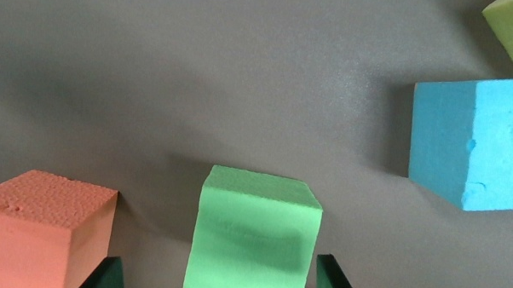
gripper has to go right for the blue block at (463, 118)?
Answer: yes
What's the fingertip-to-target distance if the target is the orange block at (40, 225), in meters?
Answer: 0.090 m
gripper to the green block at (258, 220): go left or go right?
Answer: right
